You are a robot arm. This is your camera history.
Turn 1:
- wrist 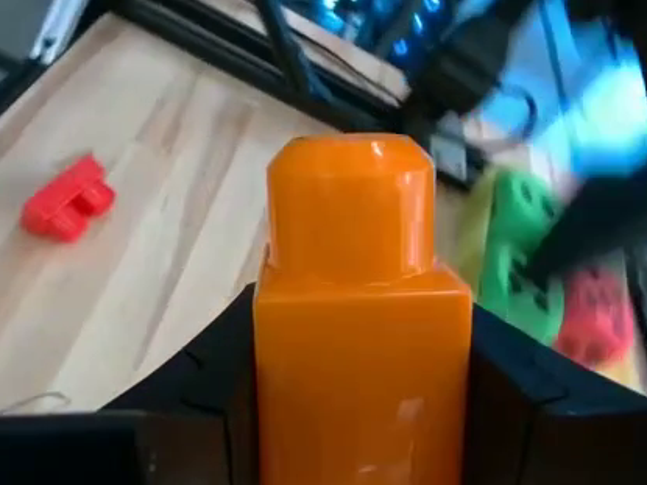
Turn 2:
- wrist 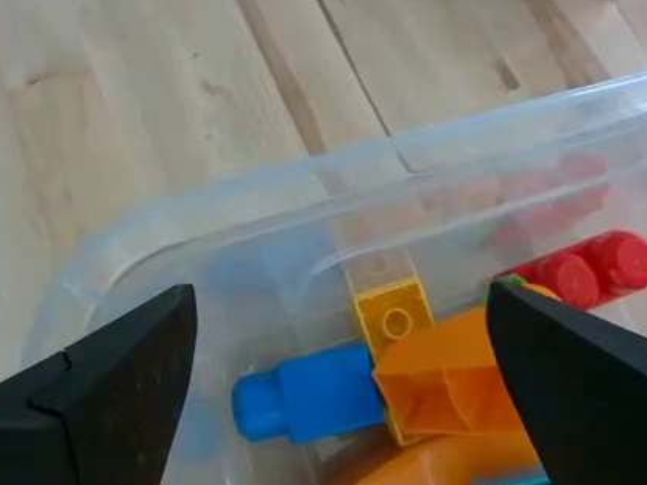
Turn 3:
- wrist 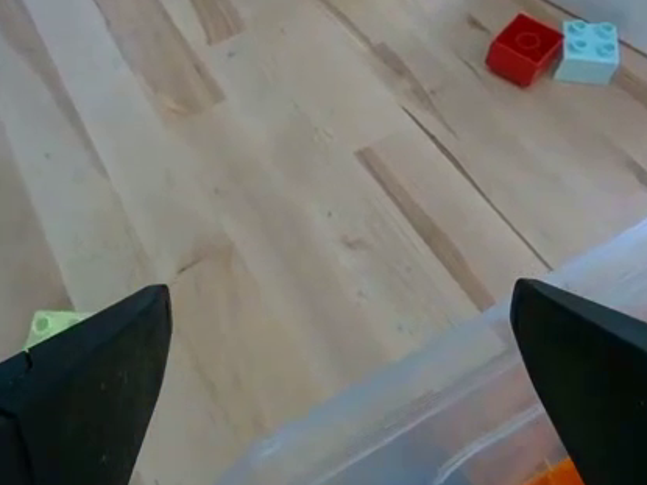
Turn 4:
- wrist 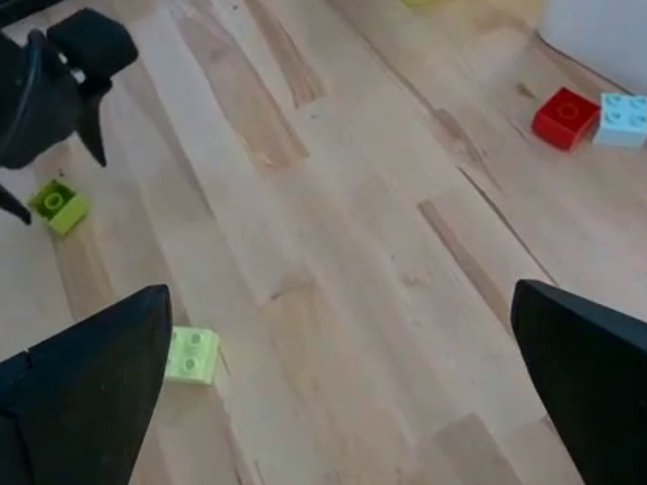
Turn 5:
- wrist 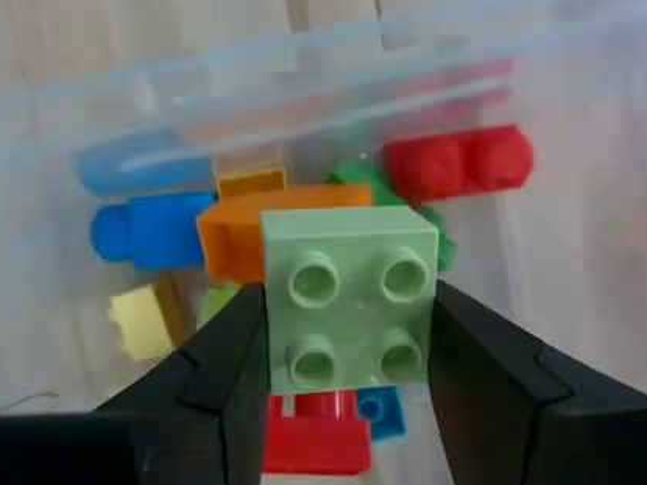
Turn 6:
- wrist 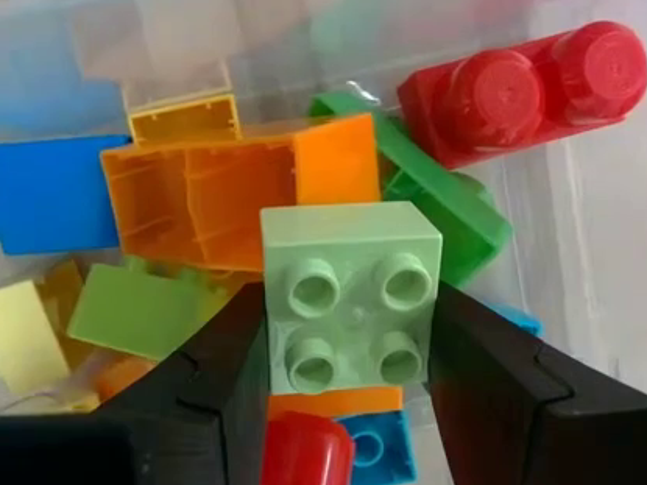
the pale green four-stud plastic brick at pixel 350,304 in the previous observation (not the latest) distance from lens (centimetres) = 9
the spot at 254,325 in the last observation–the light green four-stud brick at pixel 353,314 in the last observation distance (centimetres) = 2
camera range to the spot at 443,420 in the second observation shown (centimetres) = 19
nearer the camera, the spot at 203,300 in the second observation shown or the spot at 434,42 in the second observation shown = spot at 203,300 in the second observation shown
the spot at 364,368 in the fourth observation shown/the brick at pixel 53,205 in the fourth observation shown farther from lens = brick at pixel 53,205 in the fourth observation shown
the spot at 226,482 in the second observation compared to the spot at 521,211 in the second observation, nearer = spot at 226,482 in the second observation
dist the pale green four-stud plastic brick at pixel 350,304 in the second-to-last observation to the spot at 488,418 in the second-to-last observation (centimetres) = 3
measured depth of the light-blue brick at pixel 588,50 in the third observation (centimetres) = 30
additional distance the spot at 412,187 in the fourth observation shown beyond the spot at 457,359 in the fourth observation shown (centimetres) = 6
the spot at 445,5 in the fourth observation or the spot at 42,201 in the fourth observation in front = spot at 42,201 in the fourth observation
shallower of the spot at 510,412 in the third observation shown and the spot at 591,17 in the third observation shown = spot at 510,412 in the third observation shown
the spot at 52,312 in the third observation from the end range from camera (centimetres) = 36
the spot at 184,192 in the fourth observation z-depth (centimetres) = 40
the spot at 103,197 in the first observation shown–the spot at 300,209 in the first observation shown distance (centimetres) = 35
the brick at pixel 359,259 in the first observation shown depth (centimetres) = 7
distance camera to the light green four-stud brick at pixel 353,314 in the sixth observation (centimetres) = 9
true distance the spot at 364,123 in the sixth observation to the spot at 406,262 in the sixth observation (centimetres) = 4
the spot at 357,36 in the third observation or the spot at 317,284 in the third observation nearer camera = spot at 317,284 in the third observation
